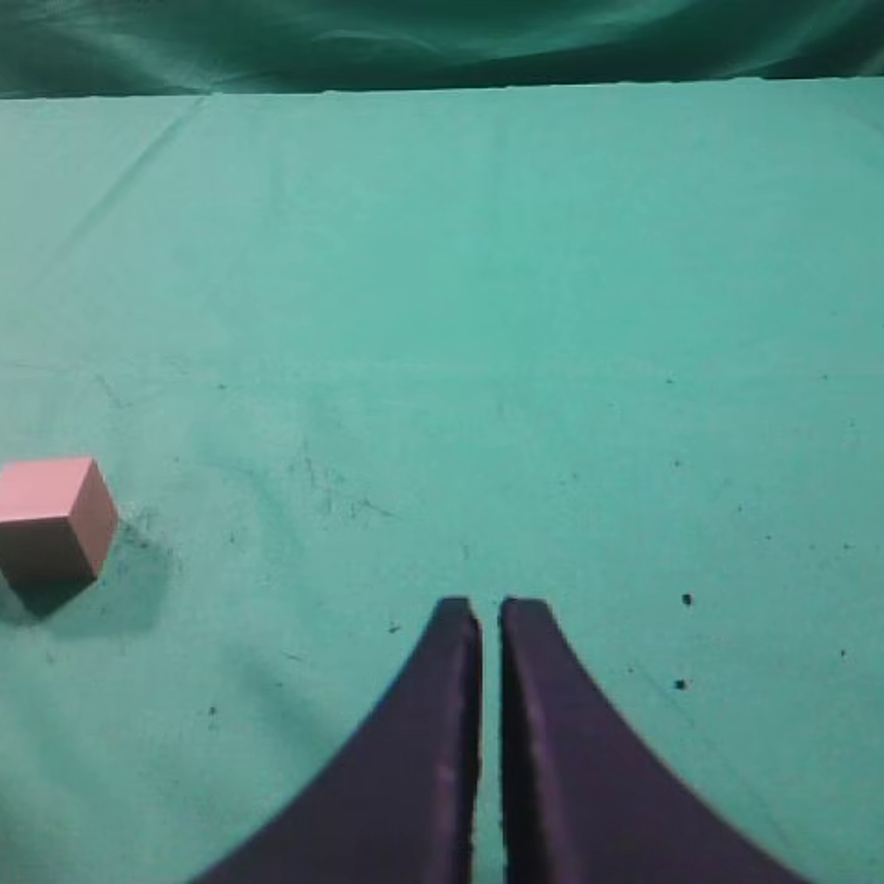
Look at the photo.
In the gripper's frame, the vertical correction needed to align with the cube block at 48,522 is 8.2 cm down.
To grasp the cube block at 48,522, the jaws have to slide left.
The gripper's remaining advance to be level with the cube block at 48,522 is 15.7 cm.
